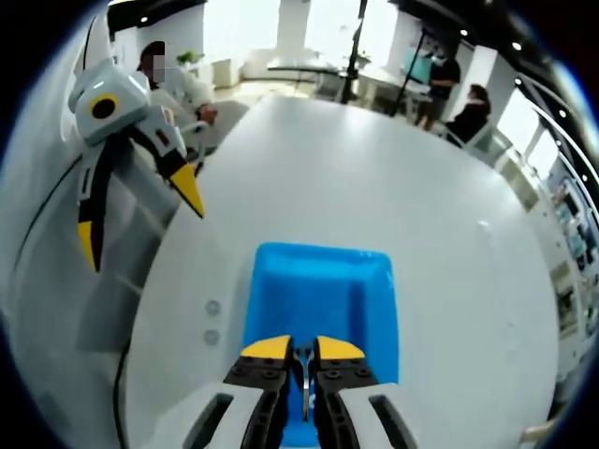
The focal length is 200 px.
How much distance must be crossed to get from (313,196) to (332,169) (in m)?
0.080

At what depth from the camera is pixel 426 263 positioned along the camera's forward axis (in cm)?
24.0

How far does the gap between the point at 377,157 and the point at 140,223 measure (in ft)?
1.440

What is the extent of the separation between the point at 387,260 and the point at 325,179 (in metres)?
0.183

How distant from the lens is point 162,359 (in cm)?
14.3

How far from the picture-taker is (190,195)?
0.147 m

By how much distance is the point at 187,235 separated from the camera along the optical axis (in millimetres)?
227

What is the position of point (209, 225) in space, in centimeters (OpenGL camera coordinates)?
(-12.0, 1.8, -23.7)

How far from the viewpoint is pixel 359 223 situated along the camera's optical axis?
26.4 cm

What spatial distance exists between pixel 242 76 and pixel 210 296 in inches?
175.58

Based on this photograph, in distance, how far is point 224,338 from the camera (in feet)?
0.555

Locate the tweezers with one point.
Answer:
(305, 374)

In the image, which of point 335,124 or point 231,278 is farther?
point 335,124

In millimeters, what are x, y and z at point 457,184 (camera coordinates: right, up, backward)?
(394, 140, -375)

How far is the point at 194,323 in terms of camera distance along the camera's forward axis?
0.564 feet

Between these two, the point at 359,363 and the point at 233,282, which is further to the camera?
the point at 233,282

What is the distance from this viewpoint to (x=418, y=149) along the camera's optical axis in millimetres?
435

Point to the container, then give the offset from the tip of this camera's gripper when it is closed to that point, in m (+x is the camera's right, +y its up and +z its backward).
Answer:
(318, 280), offset (0.014, 0.019, -0.082)

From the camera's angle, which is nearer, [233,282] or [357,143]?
[233,282]
